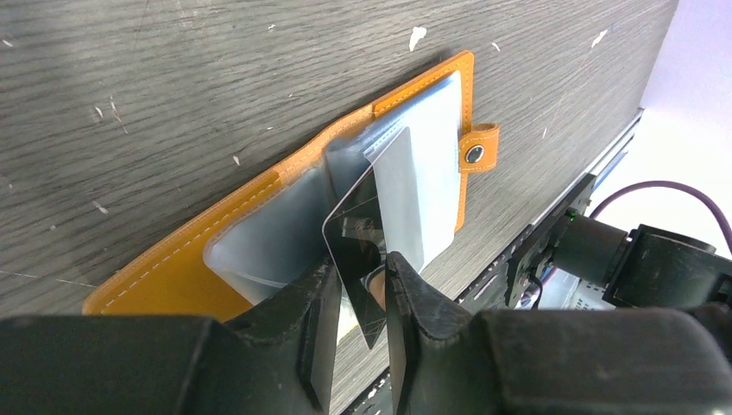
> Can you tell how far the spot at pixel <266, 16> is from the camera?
Approximately 9.6 cm.
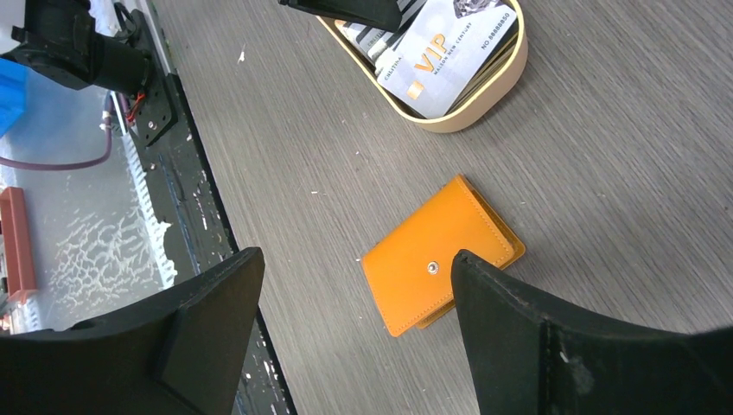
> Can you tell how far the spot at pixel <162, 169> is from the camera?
Approximately 47.3 cm.
